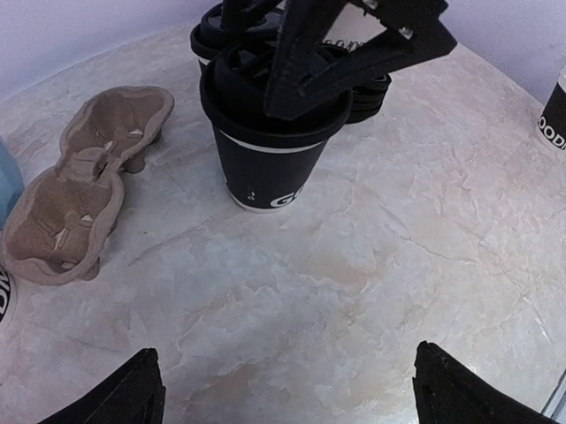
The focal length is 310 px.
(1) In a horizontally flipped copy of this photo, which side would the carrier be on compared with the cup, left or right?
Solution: Right
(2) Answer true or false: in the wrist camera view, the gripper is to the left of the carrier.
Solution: False
